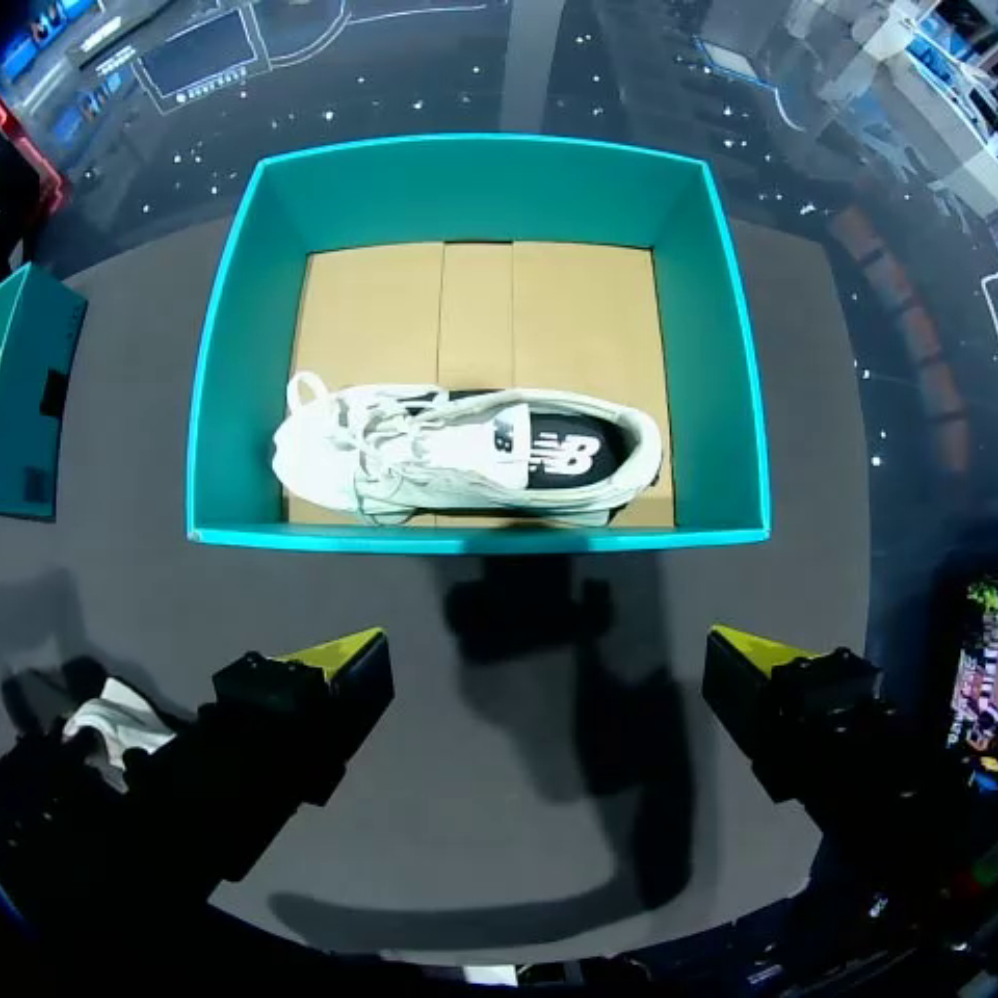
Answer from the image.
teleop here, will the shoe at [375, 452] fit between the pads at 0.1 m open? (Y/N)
Y

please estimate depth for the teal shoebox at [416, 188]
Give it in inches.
It's 11.9 in away.

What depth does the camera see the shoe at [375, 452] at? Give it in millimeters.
Around 265 mm.

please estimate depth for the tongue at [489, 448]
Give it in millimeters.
I'd say 270 mm.

